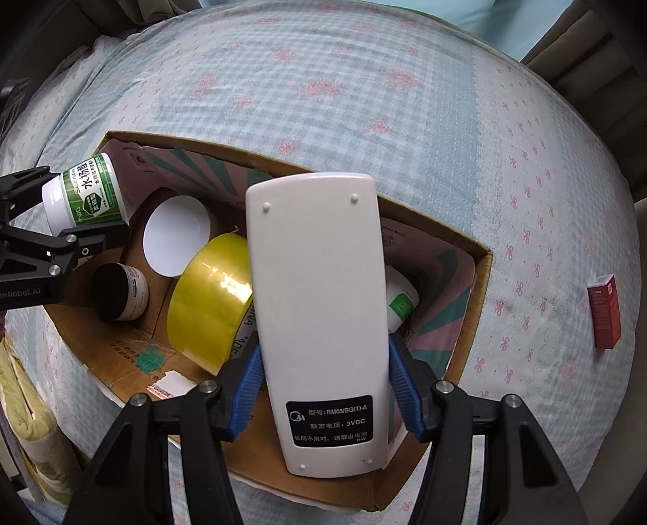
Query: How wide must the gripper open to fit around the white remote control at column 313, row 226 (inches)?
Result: About 2.1 in.
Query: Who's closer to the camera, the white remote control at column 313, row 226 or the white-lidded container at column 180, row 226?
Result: The white remote control is nearer.
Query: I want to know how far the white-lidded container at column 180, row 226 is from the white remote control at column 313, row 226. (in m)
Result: Straight line: 0.140 m.
